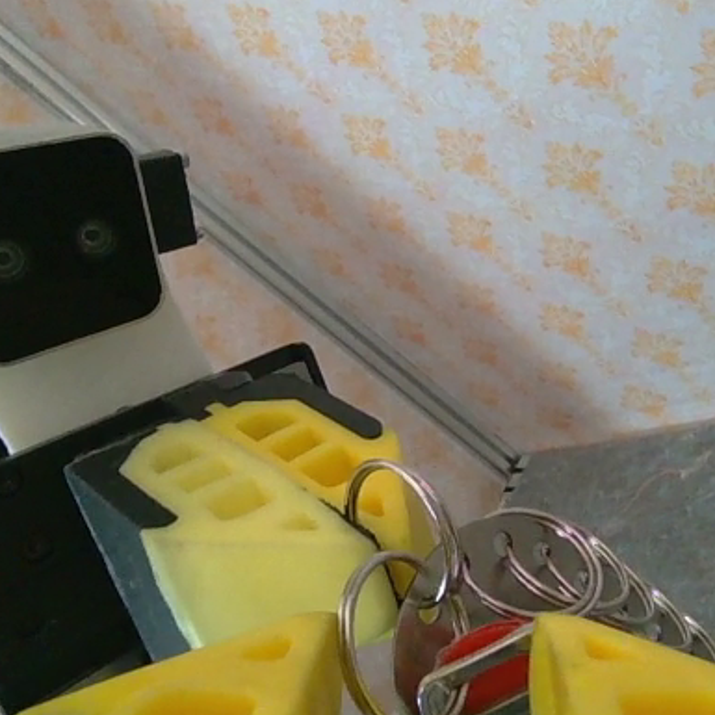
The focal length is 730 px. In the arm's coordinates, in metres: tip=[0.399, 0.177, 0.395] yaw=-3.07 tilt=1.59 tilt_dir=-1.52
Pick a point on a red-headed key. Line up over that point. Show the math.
Red-headed key: at (485, 678)
Spot straight below the gripper: (485, 679)
Offset right in the picture: about -0.002 m
Offset up in the picture: about 0.003 m
Picture right, in the arm's axes = (cos(yaw), sin(yaw)) = (cos(-3.07), sin(-3.07)) = (-0.997, -0.072)
Picture up, in the arm's axes = (-sin(yaw), cos(yaw)) = (0.072, -0.997)
Move = offset right * picture right + offset up * picture up = -0.002 * (-0.997, -0.072) + 0.003 * (0.072, -0.997) = (0.002, -0.003) m
Target = tip + move = (0.399, 0.177) + (0.002, -0.003) = (0.401, 0.174) m
Distance to move = sqrt(0.002^2 + (-0.003)^2) = 0.004 m
Lined up to begin with (within 0.02 m)? 0.004 < 0.02, so yes
